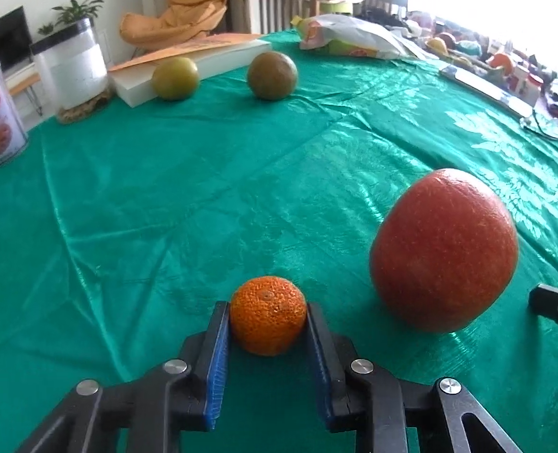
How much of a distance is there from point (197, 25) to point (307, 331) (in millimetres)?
1737

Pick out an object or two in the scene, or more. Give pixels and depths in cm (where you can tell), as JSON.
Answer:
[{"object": "large red apple", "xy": [444, 257], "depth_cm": 8.4}, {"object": "small orange mandarin", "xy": [268, 321], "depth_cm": 10.2}, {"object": "white box", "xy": [202, 62]}, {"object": "green tablecloth", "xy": [174, 205], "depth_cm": 17.5}, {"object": "snack bag", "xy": [356, 36], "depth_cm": 34.8}]

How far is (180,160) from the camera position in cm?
20.7

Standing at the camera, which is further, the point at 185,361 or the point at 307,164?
the point at 307,164

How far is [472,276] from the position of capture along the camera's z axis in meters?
0.081

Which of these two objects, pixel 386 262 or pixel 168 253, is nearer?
pixel 386 262

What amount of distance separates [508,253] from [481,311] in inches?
0.93

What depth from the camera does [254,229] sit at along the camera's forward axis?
16.2 cm

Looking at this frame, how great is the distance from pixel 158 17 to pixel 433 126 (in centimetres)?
211.0

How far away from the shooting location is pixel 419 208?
92 mm

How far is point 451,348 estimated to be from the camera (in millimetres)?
114

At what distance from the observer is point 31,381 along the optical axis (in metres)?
0.095

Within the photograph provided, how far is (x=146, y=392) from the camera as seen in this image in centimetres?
6.2

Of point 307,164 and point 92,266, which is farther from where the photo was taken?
point 307,164

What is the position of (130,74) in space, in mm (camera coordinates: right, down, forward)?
(-174, -184, 287)

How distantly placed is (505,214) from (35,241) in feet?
0.863

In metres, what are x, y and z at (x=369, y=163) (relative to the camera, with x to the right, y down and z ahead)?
(0.065, -0.045, 0.203)

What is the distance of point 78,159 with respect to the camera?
0.218m
